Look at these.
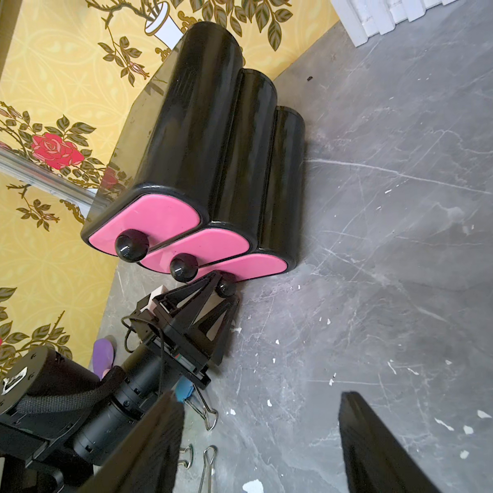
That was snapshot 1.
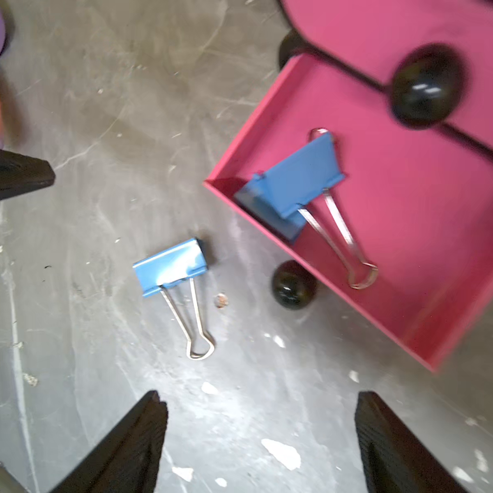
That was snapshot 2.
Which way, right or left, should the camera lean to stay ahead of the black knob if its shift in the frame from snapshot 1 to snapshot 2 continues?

right

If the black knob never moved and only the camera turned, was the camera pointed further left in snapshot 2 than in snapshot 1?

yes

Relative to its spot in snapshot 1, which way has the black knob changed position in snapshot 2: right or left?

right

